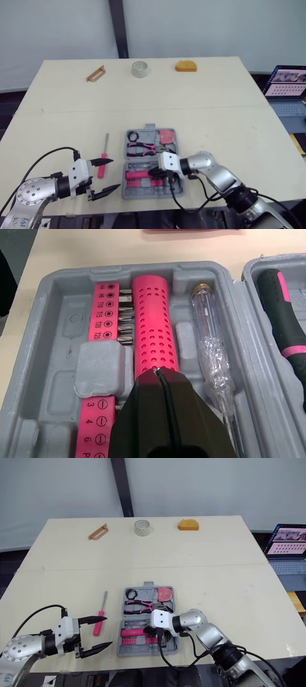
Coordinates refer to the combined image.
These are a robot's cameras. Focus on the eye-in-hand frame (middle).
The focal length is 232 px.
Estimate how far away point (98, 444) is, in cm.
9.8
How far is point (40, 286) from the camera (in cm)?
14.4
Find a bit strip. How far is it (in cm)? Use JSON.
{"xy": [101, 330], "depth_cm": 12.9}
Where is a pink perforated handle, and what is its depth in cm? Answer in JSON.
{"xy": [155, 324], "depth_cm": 12.5}
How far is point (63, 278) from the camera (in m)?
0.150
